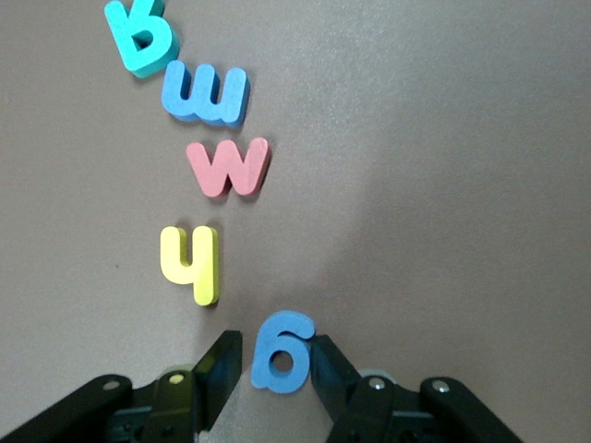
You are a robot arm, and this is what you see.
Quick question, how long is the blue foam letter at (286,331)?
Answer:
About 3 centimeters, I think.
